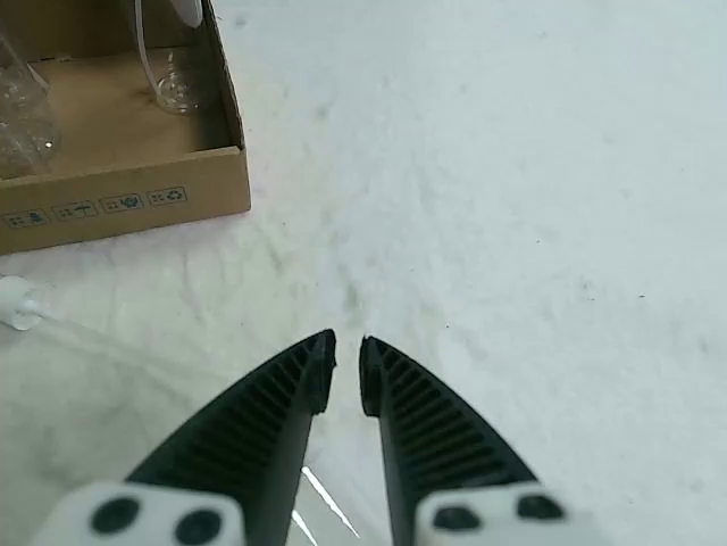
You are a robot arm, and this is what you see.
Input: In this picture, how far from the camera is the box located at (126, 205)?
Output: ~0.260m
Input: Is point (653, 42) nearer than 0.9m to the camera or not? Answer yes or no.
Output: Yes
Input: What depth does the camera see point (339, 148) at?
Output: ~0.322m
